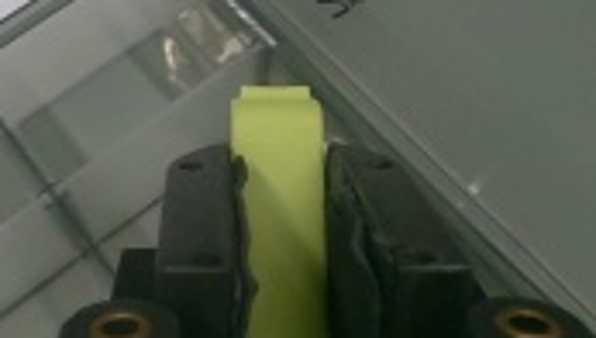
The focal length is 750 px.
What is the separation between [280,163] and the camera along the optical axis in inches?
3.68

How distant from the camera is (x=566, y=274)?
0.680 ft

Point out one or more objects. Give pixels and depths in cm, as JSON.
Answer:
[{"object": "lid", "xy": [590, 108], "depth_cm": 22.9}, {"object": "strip", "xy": [277, 150], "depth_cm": 9.4}]

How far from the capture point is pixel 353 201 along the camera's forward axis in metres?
0.084

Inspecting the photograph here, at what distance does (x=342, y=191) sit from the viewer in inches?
3.45

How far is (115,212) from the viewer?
0.647 ft

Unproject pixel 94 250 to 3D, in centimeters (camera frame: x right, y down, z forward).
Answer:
(-5.6, 2.2, 20.0)

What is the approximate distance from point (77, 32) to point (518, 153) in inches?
5.11

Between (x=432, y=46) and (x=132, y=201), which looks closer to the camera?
(x=132, y=201)

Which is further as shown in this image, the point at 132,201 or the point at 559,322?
the point at 132,201

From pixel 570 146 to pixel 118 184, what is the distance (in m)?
0.128

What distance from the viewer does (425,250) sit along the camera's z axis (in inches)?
2.83

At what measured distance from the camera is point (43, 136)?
8.56 inches

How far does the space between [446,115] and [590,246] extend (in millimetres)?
52

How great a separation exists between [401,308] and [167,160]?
13.2 cm

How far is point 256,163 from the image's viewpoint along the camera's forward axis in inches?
3.68

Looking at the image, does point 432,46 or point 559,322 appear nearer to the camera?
point 559,322

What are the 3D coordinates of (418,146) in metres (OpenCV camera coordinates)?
(0.034, -0.006, 0.219)
